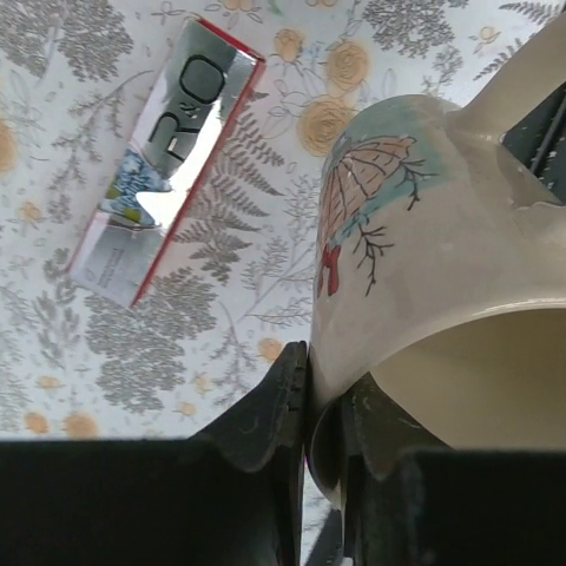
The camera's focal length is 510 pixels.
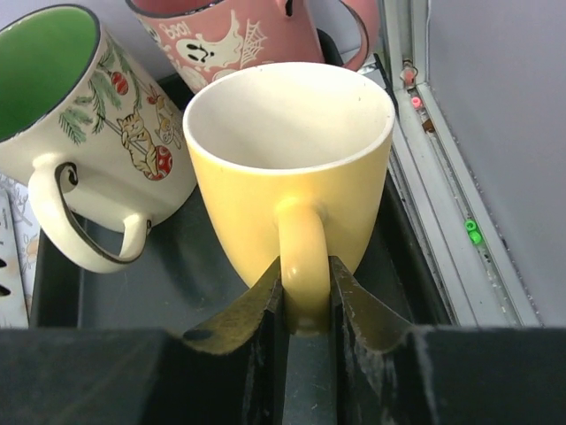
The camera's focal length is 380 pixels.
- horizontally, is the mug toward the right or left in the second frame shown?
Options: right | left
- left
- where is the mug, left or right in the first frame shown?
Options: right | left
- right
